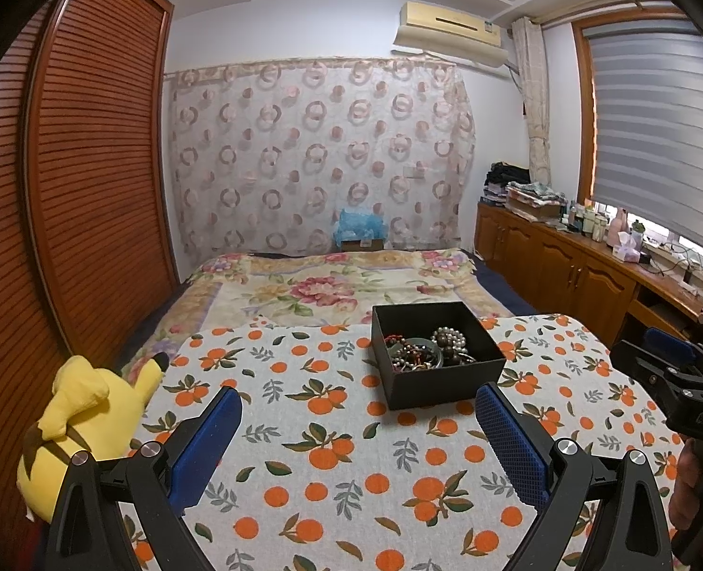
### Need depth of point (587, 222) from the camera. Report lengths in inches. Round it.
The camera is 54 inches from point (587, 222).

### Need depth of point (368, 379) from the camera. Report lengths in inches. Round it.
The camera is 13 inches from point (368, 379).

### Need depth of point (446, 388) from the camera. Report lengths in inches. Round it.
The camera is 11 inches from point (446, 388).

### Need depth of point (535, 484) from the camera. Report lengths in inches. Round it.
The camera is 2 inches from point (535, 484).

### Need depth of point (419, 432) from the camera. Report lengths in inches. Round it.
The camera is 10 inches from point (419, 432).

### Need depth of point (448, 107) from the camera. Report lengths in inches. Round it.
The camera is 73 inches from point (448, 107).

